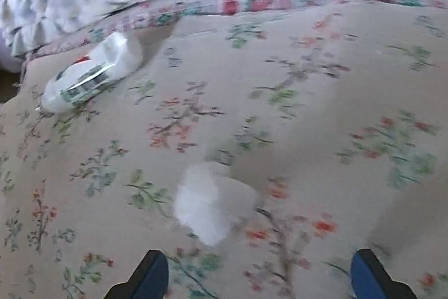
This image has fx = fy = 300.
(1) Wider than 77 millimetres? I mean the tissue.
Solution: No.
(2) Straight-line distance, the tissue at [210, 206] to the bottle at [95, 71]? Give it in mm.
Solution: 162
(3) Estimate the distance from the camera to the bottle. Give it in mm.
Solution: 207
